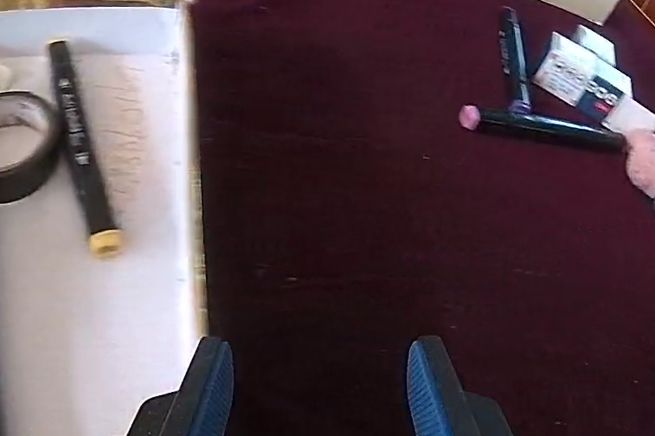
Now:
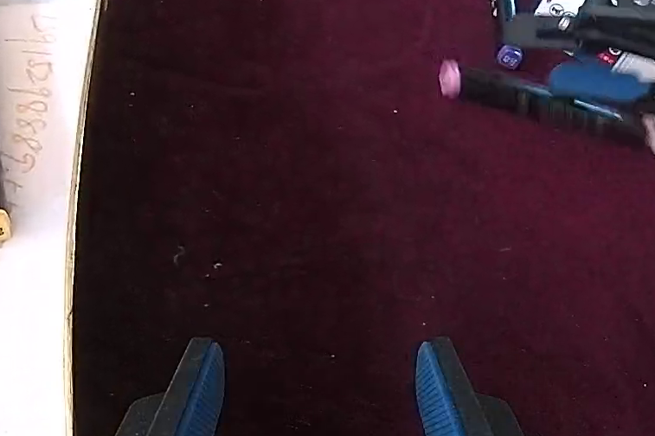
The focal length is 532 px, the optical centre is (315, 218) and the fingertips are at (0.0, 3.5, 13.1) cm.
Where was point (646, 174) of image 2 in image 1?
[635, 201]
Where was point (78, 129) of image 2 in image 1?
[192, 168]
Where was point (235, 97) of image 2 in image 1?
[292, 137]
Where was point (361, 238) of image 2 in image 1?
[401, 253]
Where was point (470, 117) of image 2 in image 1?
[486, 151]
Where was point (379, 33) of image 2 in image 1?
[410, 81]
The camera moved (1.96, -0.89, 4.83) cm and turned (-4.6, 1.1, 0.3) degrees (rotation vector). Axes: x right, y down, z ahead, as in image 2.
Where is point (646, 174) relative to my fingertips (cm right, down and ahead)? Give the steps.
In image 1: (635, 201)
Lens distortion: too large to triangulate
Depth ≈ 27.4 cm
Right of the camera ≈ 19.9 cm
Down from the camera ≈ -2.7 cm
From the fingertips = (right, down, depth) - fingertips = (19.9, -2.7, 27.4) - (0.0, 3.5, 13.1) = (19.9, -6.2, 14.3) cm
Would the fingertips close on that exact spot? no
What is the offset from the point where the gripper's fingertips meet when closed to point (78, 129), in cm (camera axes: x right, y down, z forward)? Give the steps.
In image 1: (192, 168)
Lens distortion: too large to triangulate
Depth ≈ 14.6 cm
Right of the camera ≈ -7.1 cm
Down from the camera ≈ -2.7 cm
From the fingertips = (right, down, depth) - fingertips = (-7.1, -2.7, 14.6) - (0.0, 3.5, 13.1) = (-7.1, -6.2, 1.5) cm
Would the fingertips close on that exact spot? no
